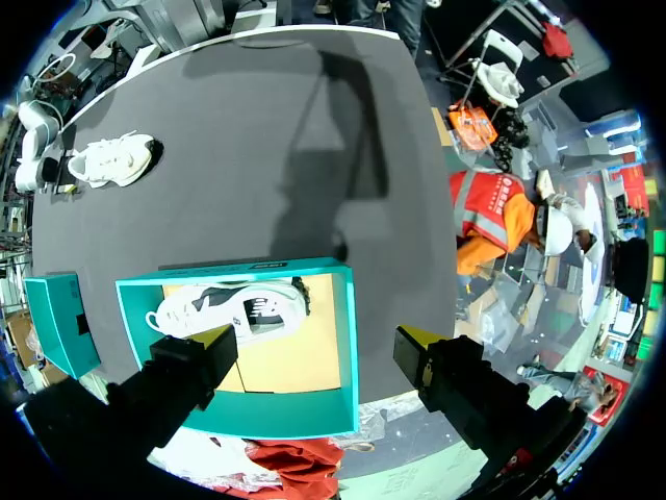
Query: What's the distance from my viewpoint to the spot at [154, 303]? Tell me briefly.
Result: Relative to the camera, the spot at [154, 303] sits at a depth of 33.5 cm.
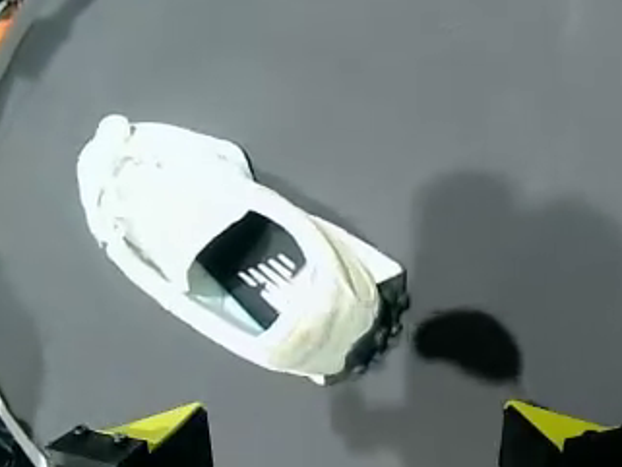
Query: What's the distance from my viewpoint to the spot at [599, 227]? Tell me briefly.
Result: Relative to the camera, the spot at [599, 227] sits at a depth of 22.0 cm.
